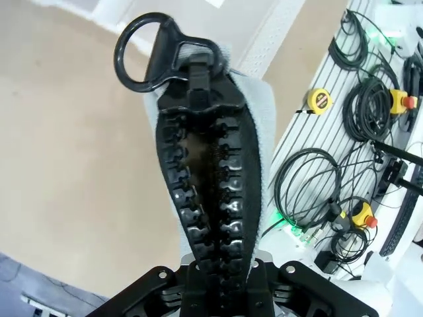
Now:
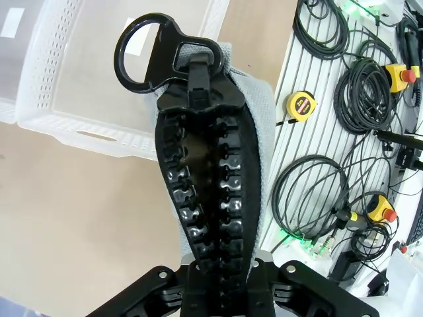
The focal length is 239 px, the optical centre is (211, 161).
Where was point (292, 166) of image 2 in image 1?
[299, 153]
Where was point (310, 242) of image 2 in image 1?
[300, 230]
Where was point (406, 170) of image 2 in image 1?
[391, 184]
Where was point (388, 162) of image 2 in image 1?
[375, 175]
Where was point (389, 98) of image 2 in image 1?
[388, 117]
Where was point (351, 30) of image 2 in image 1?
[369, 51]
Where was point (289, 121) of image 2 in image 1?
[307, 111]
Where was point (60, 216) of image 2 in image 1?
[86, 141]
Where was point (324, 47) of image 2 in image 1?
[345, 58]
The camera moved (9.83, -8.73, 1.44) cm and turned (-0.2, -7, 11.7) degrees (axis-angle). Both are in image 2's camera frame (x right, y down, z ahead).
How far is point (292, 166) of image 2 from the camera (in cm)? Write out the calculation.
Same point in image 1: (299, 153)
Lens distortion: too large to triangulate
Depth by eye: about 54.5 cm
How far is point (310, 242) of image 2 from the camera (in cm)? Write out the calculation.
Same point in image 1: (300, 230)
Lens distortion: too large to triangulate
Depth by eye: about 58.5 cm
